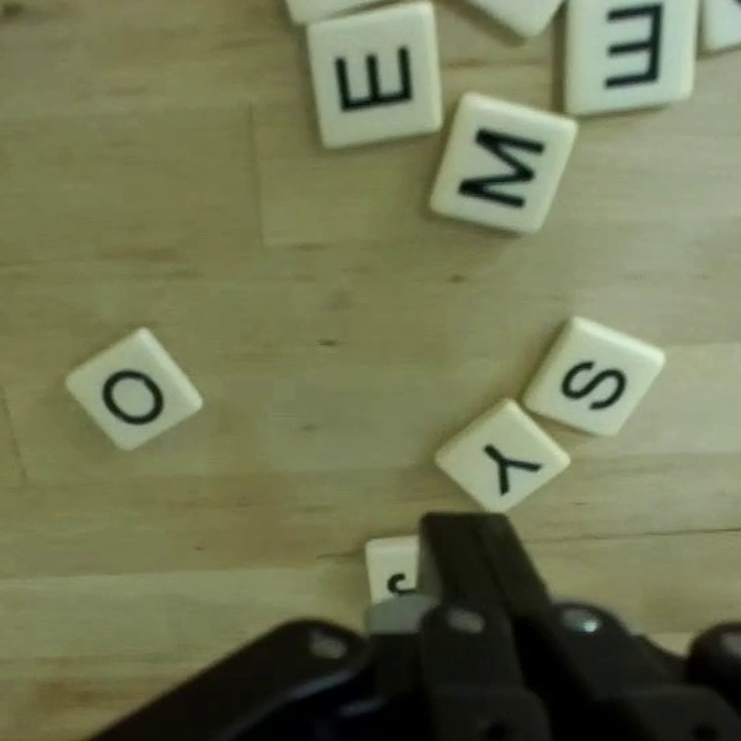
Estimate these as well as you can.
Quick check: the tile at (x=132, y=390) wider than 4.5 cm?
no
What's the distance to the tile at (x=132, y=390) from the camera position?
around 18.1 cm
